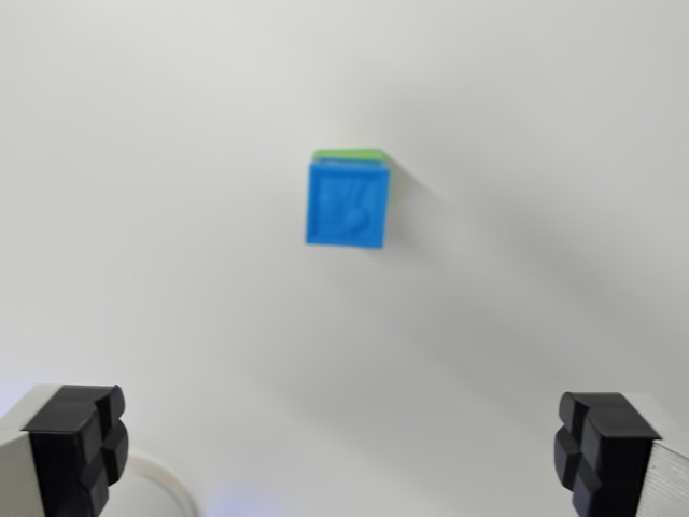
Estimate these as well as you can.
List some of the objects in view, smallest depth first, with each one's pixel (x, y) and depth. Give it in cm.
blue toy block: [348, 198], 36.0 cm
green toy block: [353, 154], 42.5 cm

